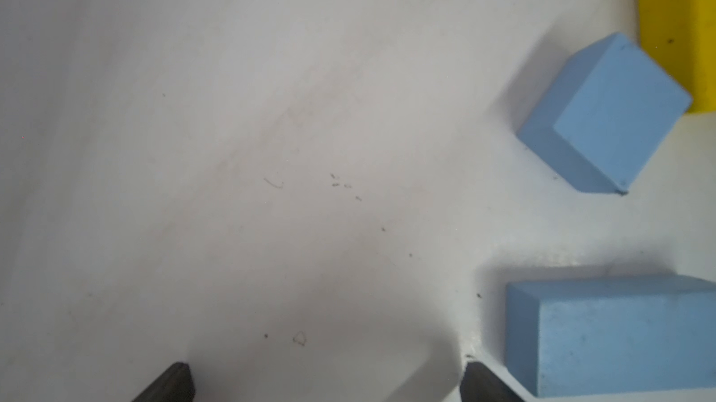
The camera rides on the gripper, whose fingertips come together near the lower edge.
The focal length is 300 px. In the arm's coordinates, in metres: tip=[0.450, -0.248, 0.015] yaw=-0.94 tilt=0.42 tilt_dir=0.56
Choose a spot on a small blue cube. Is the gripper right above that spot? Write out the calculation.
Small blue cube: at (602, 118)
Going straight down, the gripper lands at: (329, 375)
Gap right in the image ~ 0.074 m
Gap up in the image ~ 0.074 m
Image right, in the arm's axes = (cos(yaw), sin(yaw)) = (cos(-0.94), sin(-0.94)) = (0.590, -0.808)
Image up, in the arm's axes = (-sin(yaw), cos(yaw)) = (0.808, 0.590)
Move = gap right * image right + gap up * image up = 0.074 * (0.590, -0.808) + 0.074 * (0.808, 0.590) = (0.103, -0.016) m
Goal = tip + move = (0.450, -0.248) + (0.103, -0.016) = (0.553, -0.264) m
Distance to move = sqrt(0.103**2 + (-0.016)**2) = 0.104 m
Lined up (within 0.02 m)? 0.104 >= 0.02, so no
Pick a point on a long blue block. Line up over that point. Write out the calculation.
Long blue block: at (605, 334)
Going straight down, the gripper lands at: (329, 375)
Gap right in the image ~ 0.079 m
Gap up in the image ~ 0.018 m
Image right, in the arm's axes = (cos(yaw), sin(yaw)) = (cos(-0.94), sin(-0.94)) = (0.590, -0.808)
Image up, in the arm's axes = (-sin(yaw), cos(yaw)) = (0.808, 0.590)
Move = gap right * image right + gap up * image up = 0.079 * (0.590, -0.808) + 0.018 * (0.808, 0.590) = (0.061, -0.053) m
Goal = tip + move = (0.450, -0.248) + (0.061, -0.053) = (0.511, -0.301) m
Distance to move = sqrt(0.061**2 + (-0.053)**2) = 0.081 m
Lined up before the move (within 0.02 m)? 0.081 >= 0.02, so no
